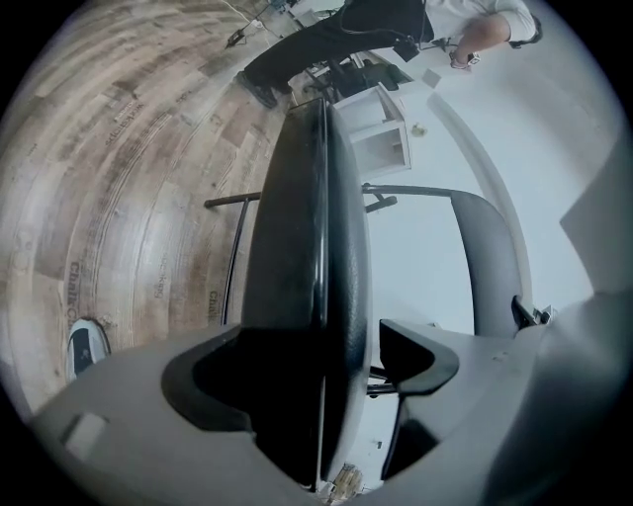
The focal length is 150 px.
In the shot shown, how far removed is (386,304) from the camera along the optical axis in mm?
1173

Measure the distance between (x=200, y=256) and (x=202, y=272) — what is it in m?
0.048

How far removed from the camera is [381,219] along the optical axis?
135.5 cm

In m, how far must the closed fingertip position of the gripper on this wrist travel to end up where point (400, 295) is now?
1.275

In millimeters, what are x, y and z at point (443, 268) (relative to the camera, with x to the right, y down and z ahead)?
(1024, 136, 983)

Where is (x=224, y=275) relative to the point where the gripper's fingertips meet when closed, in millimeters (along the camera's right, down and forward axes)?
(-313, 26, 336)

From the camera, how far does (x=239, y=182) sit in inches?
20.82

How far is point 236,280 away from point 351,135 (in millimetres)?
1322

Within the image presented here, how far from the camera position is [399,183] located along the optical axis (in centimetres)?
131.7

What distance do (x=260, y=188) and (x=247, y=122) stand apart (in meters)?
0.372

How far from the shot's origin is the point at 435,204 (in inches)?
43.25

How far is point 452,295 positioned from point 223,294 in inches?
57.46

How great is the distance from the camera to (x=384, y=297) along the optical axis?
119.6 cm

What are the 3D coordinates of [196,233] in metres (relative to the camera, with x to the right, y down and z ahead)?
(-0.363, -0.054, 0.381)

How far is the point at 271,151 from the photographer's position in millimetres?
696

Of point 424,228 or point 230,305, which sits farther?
point 424,228

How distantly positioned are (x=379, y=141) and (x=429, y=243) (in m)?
1.373

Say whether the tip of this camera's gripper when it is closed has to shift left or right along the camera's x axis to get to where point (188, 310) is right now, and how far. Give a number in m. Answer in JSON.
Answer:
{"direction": "left", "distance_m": 0.370}

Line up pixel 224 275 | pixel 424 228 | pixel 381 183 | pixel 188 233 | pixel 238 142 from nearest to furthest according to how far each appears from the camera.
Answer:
pixel 188 233 < pixel 224 275 < pixel 238 142 < pixel 424 228 < pixel 381 183

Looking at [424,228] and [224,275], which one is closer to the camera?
[224,275]

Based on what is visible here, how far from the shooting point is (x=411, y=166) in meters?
1.227

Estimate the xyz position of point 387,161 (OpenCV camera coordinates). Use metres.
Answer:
(0.786, -0.998, 1.417)

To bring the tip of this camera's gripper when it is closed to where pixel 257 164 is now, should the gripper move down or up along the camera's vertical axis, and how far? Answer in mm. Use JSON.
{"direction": "up", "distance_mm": 459}

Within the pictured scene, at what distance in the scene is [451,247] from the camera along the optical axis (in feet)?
3.192

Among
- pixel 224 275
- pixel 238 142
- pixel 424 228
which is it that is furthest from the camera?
pixel 424 228

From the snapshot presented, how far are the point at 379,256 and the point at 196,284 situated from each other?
4.312 ft

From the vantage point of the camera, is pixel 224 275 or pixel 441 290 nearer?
pixel 224 275
